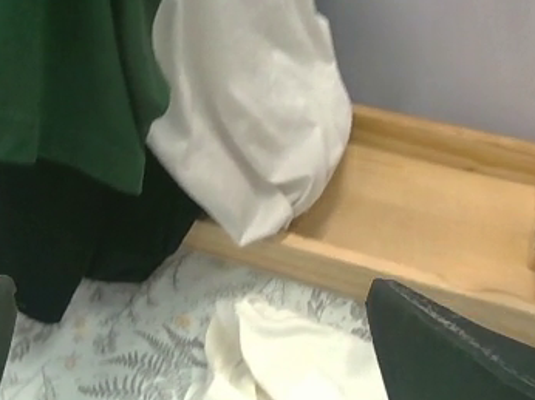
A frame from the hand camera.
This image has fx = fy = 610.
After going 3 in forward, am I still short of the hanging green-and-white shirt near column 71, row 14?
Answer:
Yes
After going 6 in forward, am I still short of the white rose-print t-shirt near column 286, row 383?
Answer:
No
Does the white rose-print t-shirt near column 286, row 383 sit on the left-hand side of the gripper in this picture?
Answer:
No
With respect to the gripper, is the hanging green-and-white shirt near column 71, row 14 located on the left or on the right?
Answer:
Left
